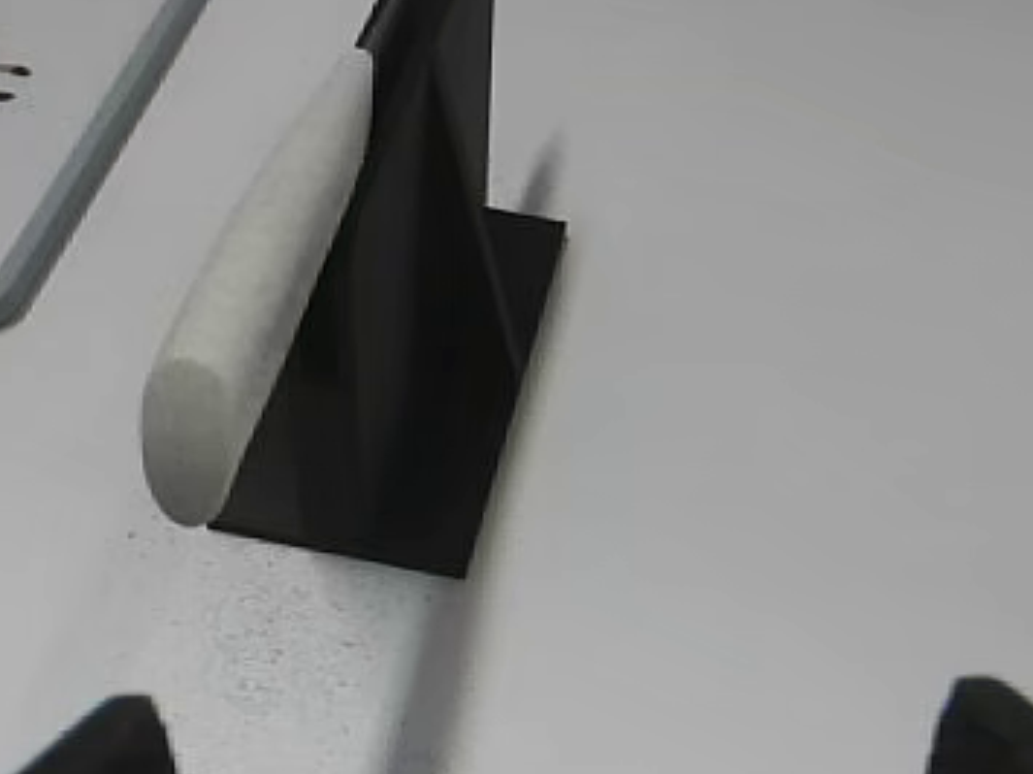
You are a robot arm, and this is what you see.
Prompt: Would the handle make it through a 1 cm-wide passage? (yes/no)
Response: No.

